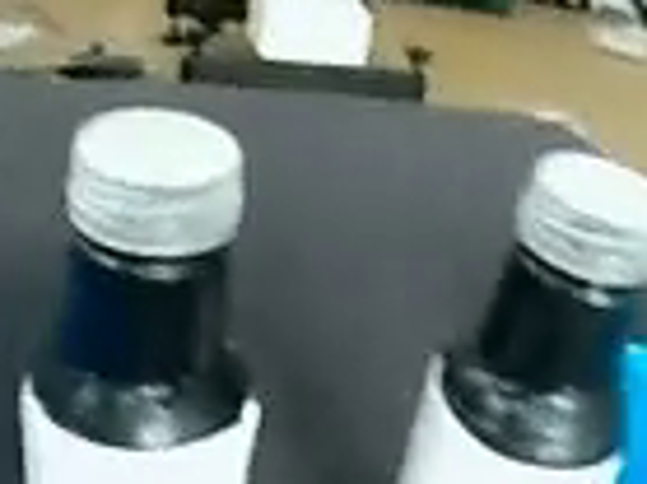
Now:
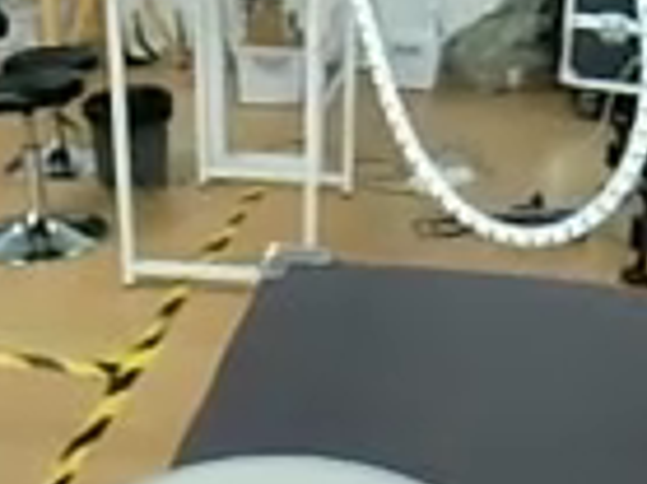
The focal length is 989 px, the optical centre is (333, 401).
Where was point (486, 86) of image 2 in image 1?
out of view
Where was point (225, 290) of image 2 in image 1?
out of view
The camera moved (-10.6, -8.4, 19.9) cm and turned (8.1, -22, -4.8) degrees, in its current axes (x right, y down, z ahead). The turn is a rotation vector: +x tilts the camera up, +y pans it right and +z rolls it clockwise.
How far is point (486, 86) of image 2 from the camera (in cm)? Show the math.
Same point in image 1: out of view, so can't triangulate
Depth ≈ 375.8 cm
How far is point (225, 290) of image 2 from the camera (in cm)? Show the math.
Same point in image 1: out of view, so can't triangulate
Depth ≈ 221.1 cm
